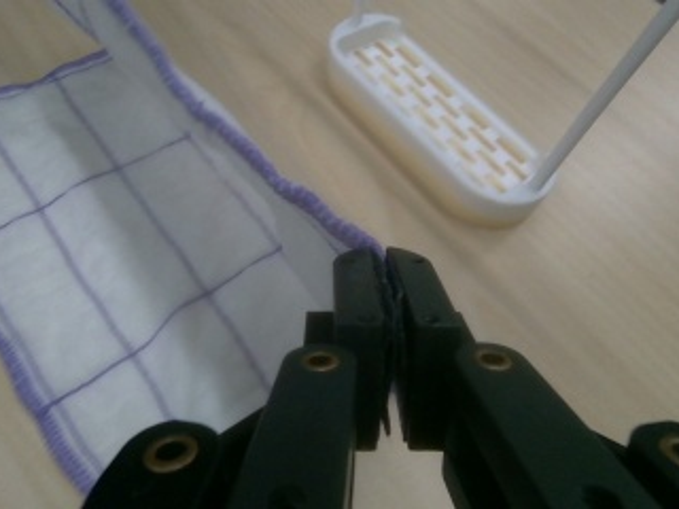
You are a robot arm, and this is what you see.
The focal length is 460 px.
| the spot at 607,111 distance from viewpoint (centimeters) | 32 |
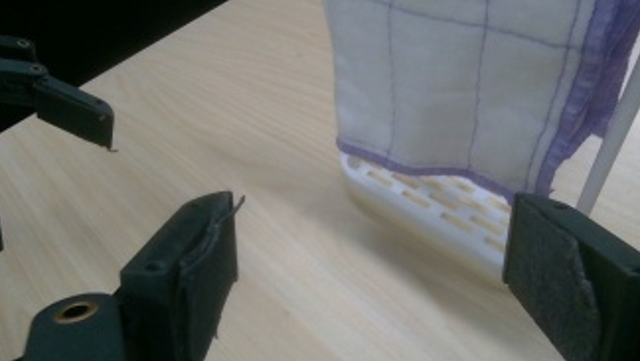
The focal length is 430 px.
| the spot at 107,186 distance from viewpoint (centimeters) | 37 |
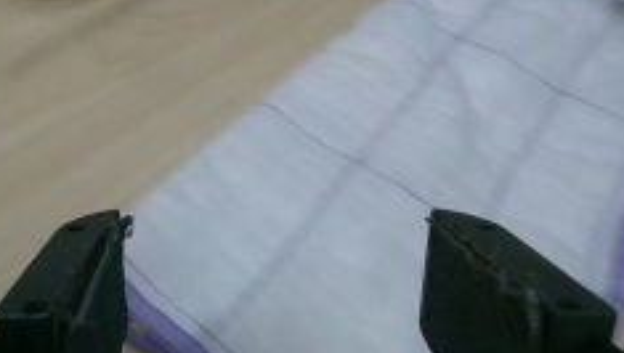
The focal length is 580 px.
| the spot at 582,234 distance from viewpoint (centimeters) | 21 |
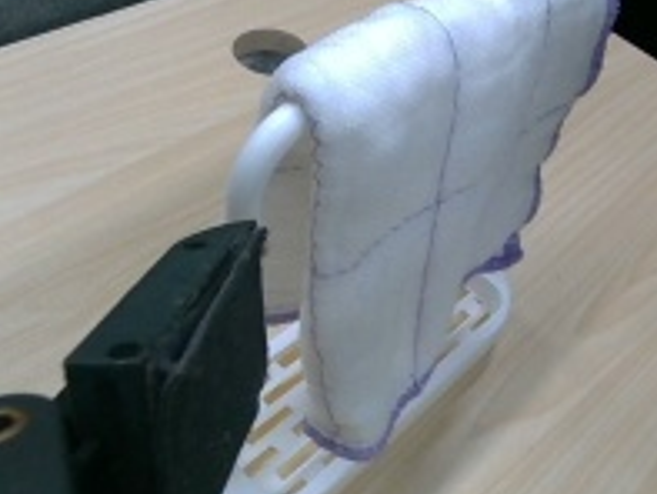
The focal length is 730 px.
| the spot at 381,402 distance from viewpoint (centimeters) | 23 |
